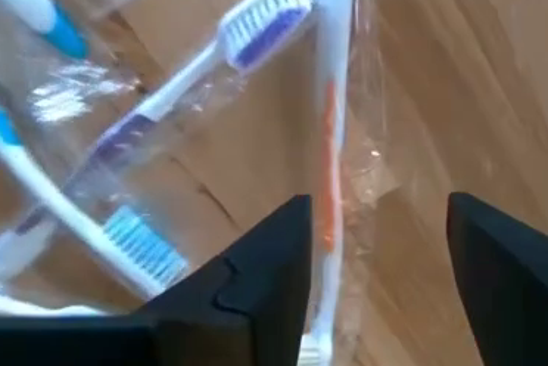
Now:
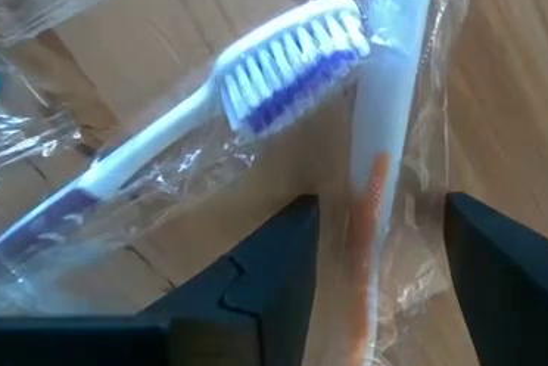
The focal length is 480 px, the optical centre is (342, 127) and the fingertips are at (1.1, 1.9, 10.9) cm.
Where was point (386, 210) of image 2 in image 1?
[337, 119]
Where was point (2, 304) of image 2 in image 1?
[98, 190]
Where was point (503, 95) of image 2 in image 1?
[420, 38]
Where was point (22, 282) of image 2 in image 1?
[108, 176]
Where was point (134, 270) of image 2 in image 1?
[175, 171]
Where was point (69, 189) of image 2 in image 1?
[133, 114]
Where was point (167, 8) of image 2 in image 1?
out of view
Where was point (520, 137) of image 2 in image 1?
[438, 69]
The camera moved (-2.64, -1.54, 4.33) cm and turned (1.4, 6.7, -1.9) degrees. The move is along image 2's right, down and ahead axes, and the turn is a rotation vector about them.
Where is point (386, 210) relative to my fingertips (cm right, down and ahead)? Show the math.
Same point in image 1: (337, 119)
Lens distortion: small
With the camera's turn undone = (337, 119) rotated by (-1.4, -6.7, 1.9) degrees = (281, 130)
Shift in x = 281 − 386 = -105 px
Pixels from centre = 281 − 342 = -61 px
Depth = (focal length × move right − pixels from centre × move ahead) / shift = (480 × (-2.64) − (-61) × 4.33) / (-105) = (-1267.2 − (-264.13)) / (-105) = -1003.07 / (-105) = 9.6 cm
Right of the camera = (x − centre x) × depth / focal length = (386 − 342) × 9.6 / 480 = 0.9 cm
Down from the camera = (y − centre y) × depth / focal length = (210 − 127) × 9.6 / 480 = 1.7 cm
From the fingertips = (right, down, depth) − fingertips = (0.9, 1.7, 9.6) − (1.1, 1.9, 10.9) = (-0.2, -0.2, -1.3) cm
Is that point where the fingertips would close? yes
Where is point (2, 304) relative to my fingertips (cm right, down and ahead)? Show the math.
Same point in image 1: (98, 190)
Lens distortion: small
With the camera's turn undone = (98, 190) rotated by (-1.4, -6.7, 1.9) degrees = (19, 197)
Shift in y = 197 − 304 = -107 px
Pixels from centre = 197 − 127 = 70 px
Depth = (focal length × move down − pixels from centre × move ahead) / shift = (480 × (-1.54) − 70 × 4.33) / (-107) = (-739.2 − 303.1) / (-107) = -1042.3 / (-107) = 9.7 cm
Right of the camera = (x − centre x) × depth / focal length = (2 − 342) × 9.7 / 480 = -6.9 cm
Down from the camera = (y − centre y) × depth / focal length = (304 − 127) × 9.7 / 480 = 3.6 cm
From the fingertips = (right, down, depth) − fingertips = (-6.9, 3.6, 9.7) − (1.1, 1.9, 10.9) = (-8.0, 1.7, -1.2) cm
Is that point where the fingertips would close? no
